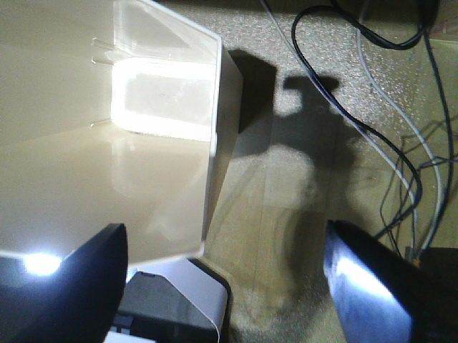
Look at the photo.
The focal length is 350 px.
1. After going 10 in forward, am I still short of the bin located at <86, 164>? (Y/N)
Y
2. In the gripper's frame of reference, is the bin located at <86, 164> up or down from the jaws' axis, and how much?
Shift 4.4 in down.
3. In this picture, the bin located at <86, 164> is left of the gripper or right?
Left, as far as I can tell.
